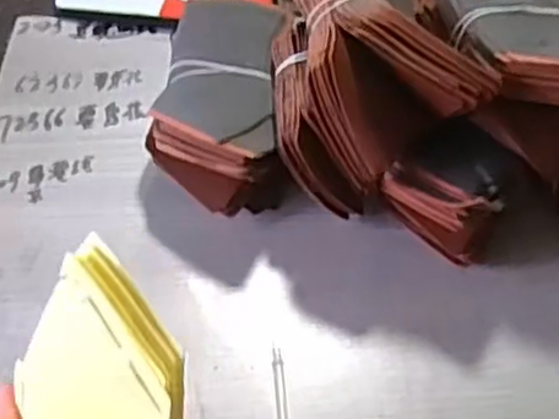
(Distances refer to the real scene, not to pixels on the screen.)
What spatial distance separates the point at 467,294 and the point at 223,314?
0.14 metres

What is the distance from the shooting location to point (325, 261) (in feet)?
1.52

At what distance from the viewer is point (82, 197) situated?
1.609 ft

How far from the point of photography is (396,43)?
0.40m

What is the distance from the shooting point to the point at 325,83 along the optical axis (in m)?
0.40

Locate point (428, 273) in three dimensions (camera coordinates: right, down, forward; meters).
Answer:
(0.086, 0.036, 0.461)

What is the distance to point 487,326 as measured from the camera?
43.8cm

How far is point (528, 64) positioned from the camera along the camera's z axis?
39.3cm

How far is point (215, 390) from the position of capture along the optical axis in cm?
41.1

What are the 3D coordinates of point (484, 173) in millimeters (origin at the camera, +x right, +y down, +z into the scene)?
(111, -20, 425)

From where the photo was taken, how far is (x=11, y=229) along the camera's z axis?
47.0cm

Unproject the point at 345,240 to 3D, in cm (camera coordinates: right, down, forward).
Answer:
(3.9, 1.8, 47.4)

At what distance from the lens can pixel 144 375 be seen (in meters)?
0.28
